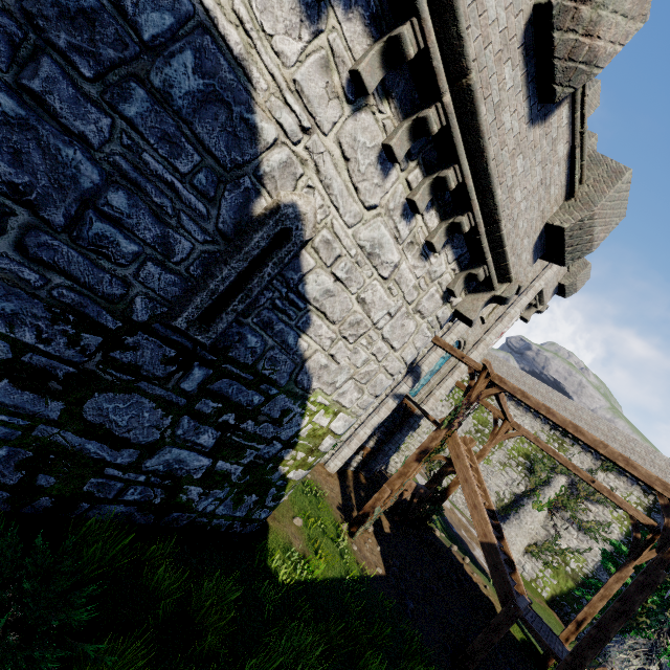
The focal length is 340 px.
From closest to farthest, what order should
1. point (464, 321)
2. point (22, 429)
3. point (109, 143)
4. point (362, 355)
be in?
point (109, 143) → point (22, 429) → point (362, 355) → point (464, 321)

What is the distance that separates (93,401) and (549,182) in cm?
871

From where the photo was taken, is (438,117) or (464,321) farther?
(464,321)

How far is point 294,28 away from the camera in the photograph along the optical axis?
362 cm

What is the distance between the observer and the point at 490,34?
171 inches

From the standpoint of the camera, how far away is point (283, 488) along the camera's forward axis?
768cm

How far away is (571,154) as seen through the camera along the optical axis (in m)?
6.61

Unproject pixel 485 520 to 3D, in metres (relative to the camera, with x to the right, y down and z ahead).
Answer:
(5.15, 6.37, 11.48)

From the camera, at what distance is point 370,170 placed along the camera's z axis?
4.94 meters

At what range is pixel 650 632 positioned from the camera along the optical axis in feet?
42.7

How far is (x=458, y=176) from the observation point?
17.8 feet

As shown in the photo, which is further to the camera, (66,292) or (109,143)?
(66,292)

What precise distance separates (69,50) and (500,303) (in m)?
8.19

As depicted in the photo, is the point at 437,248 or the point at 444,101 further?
the point at 437,248

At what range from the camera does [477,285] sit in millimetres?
7922

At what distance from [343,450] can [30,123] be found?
1466 centimetres

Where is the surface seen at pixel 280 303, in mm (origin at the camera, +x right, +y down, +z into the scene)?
(-854, -496, 5207)

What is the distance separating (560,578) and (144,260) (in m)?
39.6

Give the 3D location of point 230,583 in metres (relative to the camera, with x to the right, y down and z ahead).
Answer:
(-1.86, 4.44, 5.98)

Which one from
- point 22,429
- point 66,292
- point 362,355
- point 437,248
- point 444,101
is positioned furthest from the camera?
point 362,355

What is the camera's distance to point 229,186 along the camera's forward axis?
4.02m

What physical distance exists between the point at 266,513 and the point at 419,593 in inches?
309

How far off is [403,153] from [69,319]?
484 centimetres
